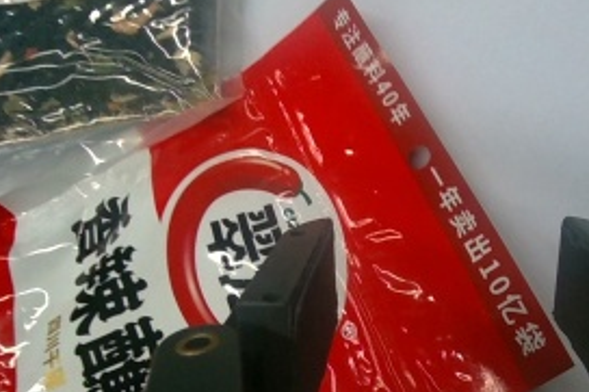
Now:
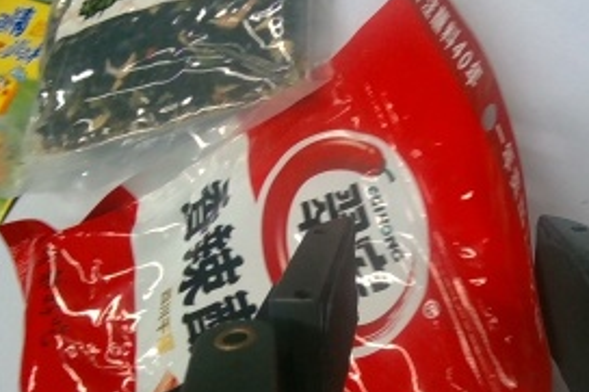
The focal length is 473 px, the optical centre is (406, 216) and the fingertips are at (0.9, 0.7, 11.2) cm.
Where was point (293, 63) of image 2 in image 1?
[201, 77]
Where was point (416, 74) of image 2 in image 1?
[332, 98]
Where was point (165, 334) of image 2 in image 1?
[54, 368]
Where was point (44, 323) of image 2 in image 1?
out of view
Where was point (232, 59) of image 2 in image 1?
[132, 68]
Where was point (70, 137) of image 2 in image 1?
out of view
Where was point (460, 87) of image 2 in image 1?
[384, 122]
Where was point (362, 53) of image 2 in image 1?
[276, 72]
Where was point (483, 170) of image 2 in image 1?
[410, 199]
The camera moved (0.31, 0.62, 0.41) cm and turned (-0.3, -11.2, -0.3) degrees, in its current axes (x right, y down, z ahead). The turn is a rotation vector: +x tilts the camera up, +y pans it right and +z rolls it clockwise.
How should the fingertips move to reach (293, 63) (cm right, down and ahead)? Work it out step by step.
Match in image 1: (201, 77)
Lens distortion: small
Without the rotation = (201, 77) rotated by (0.3, 11.2, 0.3) degrees = (304, 82)
Parallax in y = 82 - 63 = 19 px
Pixels from centre = 82 - 216 = -134 px
Depth = (focal length * move down - pixels from centre * move ahead) / parallax = (473 * 0.62 - (-134) * 0.41) / 19 = (293.26 - (-54.94)) / 19 = 348.2 / 19 = 18.3 cm
Right of the camera = (x - centre x) * depth / focal length = (293 - 406) * 18.3 / 473 = -4.4 cm
Down from the camera = (y - centre y) * depth / focal length = (63 - 216) * 18.3 / 473 = -5.9 cm
Offset = (right, down, depth) - fingertips = (-4.4, -5.9, 18.3) - (0.9, 0.7, 11.2) = (-5.3, -6.6, 7.1) cm
Between the fingers? no
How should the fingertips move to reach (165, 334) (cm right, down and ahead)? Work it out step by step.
Match in image 1: (54, 368)
Lens distortion: small, but the shift is too small to rely on once the turn is undone
Depth by eye ≈ 17.5 cm
Right of the camera = (x - centre x) * depth / focal length = (165 - 406) * 17.5 / 473 = -8.9 cm
Down from the camera = (y - centre y) * depth / focal length = (334 - 216) * 17.5 / 473 = 4.4 cm
Offset = (right, down, depth) - fingertips = (-8.9, 4.4, 17.5) - (0.9, 0.7, 11.2) = (-9.8, 3.7, 6.3) cm
Between the fingers? no
